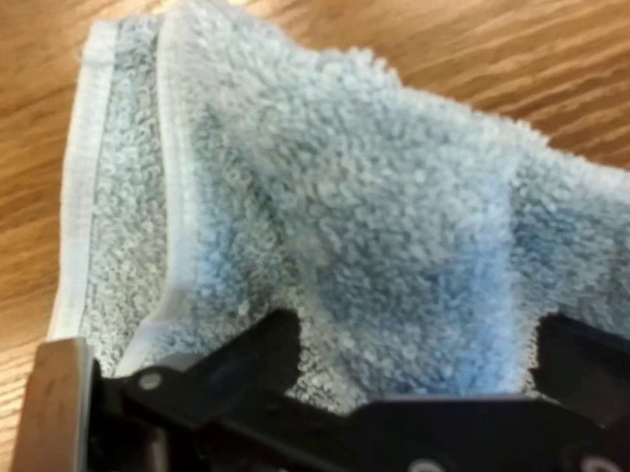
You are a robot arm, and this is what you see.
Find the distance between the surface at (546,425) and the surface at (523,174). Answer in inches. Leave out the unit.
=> 2.4
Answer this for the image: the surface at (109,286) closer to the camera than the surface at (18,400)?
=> Yes
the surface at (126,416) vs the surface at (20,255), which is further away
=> surface at (20,255)
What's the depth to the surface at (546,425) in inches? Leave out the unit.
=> 3.3
